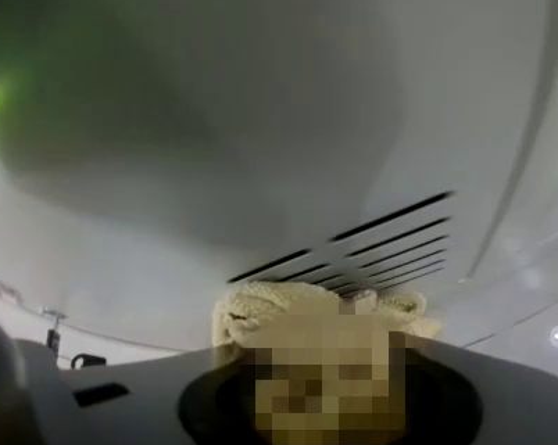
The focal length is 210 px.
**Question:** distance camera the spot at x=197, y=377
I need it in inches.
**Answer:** ~2.1 inches.

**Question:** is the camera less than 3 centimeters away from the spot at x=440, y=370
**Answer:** No.

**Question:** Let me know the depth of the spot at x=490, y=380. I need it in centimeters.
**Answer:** ~3.0 centimeters.

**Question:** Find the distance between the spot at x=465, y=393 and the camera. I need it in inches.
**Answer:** ~1.3 inches.

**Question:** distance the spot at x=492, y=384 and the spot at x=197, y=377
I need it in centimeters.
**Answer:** ~8.5 centimeters.

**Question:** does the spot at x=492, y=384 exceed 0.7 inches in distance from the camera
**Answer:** Yes.

